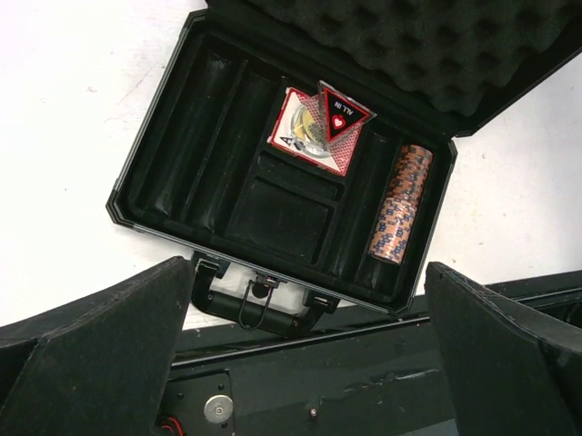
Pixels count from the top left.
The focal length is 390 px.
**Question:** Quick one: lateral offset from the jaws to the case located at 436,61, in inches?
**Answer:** Looks like 4.8 in right.

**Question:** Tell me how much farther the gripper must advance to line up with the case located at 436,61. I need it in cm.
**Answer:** 30.8 cm in the pointing direction.

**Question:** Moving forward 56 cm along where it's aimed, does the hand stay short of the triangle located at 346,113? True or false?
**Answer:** false

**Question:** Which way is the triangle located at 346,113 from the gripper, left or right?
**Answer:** Right, that's it.

